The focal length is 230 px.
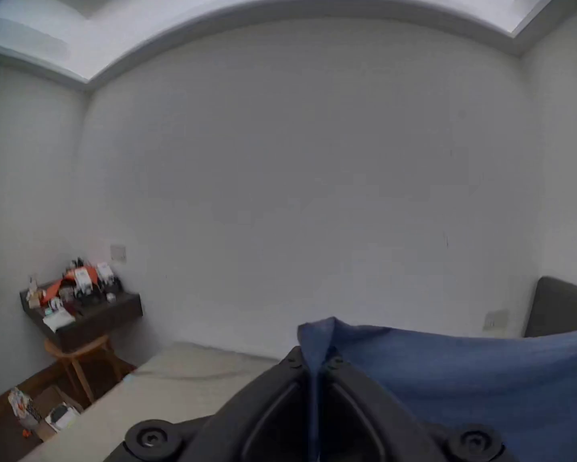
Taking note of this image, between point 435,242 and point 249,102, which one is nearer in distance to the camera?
point 435,242

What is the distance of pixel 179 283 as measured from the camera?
1107 mm

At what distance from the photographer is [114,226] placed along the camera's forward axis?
1206mm

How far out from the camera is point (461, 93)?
29.91 inches

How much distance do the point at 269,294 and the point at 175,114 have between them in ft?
3.545

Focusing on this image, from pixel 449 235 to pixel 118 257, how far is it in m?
1.836

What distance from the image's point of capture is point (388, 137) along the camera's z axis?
0.858 meters

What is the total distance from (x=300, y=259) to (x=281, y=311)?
0.851ft

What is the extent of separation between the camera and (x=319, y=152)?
0.924 meters

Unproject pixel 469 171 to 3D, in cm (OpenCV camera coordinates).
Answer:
(78.9, -28.6, 77.9)

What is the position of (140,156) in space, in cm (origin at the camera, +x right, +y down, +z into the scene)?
(-88.3, -44.8, 114.0)

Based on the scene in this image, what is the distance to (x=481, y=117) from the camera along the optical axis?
0.742m

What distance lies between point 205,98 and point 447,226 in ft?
4.349

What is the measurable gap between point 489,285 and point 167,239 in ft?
5.351

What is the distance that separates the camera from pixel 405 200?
2.802 feet

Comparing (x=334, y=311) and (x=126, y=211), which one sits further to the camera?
(x=126, y=211)

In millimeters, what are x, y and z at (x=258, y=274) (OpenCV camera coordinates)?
(-138, 192, 1005)

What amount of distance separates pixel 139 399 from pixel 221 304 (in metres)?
0.596

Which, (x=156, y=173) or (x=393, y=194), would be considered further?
(x=156, y=173)

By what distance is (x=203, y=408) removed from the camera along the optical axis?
2.112ft

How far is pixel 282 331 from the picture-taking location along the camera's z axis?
99.8 cm
